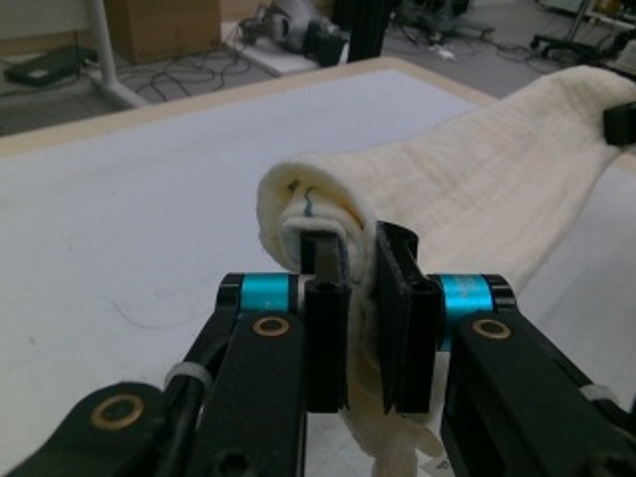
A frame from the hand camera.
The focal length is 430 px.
[request] Pixel [213, 56] vs pixel [527, 348]: is the first one farther from the camera? Reply YES or NO.
[reply] YES
[request] Need depth of pixel [517, 100] from the camera. Reply in plain English.
[reply] That's 0.233 meters.
[request] How far from pixel [527, 348] is pixel [517, 100]? Reply in plain English.
[reply] 0.206 meters or so.
[request] Pixel [62, 289] is how far from pixel [543, 219]? Reply in plain English.
[reply] Roughly 0.255 meters.
